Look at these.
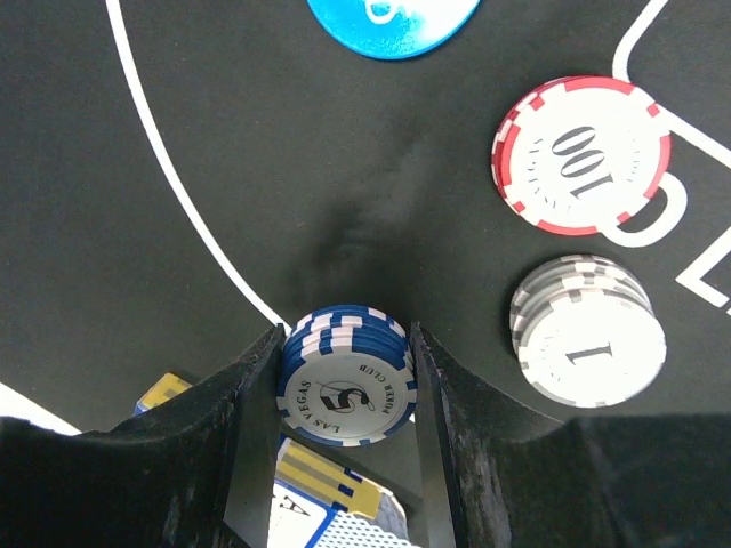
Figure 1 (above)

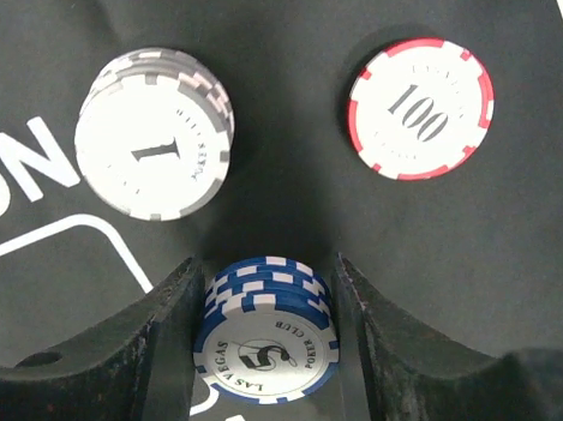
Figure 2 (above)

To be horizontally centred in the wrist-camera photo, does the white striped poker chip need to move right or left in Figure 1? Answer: left
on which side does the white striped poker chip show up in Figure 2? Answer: right
